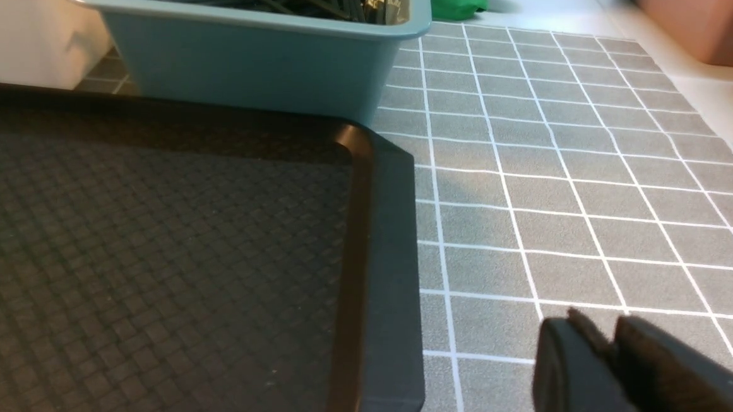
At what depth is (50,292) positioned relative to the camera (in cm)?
29.5

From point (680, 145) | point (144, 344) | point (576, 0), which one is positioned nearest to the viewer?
point (144, 344)

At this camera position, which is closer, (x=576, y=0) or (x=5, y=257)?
(x=5, y=257)

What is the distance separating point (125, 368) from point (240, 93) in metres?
0.220

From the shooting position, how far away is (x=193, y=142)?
1.343ft

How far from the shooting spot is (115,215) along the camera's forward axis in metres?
0.344

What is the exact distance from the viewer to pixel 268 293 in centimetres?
30.9

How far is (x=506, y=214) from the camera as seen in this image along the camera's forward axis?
39.4 centimetres

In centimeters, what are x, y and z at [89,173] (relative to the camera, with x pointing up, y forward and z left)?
(2.0, 37.1, 17.5)

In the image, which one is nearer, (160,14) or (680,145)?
(160,14)

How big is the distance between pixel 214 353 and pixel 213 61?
21.0cm

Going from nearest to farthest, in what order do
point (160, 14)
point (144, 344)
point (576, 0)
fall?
point (144, 344), point (160, 14), point (576, 0)

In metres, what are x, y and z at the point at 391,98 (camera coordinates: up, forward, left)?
(0.094, 0.503, -0.022)

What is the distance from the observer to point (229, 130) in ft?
1.396

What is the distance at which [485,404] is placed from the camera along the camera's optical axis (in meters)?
0.275

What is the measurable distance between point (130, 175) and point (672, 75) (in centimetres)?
56.2

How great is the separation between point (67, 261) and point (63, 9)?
0.209 metres

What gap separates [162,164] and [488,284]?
22.6 centimetres

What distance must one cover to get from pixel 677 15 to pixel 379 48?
523mm

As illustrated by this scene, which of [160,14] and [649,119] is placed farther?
[649,119]

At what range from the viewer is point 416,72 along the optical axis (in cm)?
54.9

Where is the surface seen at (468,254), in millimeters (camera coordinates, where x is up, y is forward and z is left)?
(-31, 357, -64)

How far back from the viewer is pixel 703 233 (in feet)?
1.320
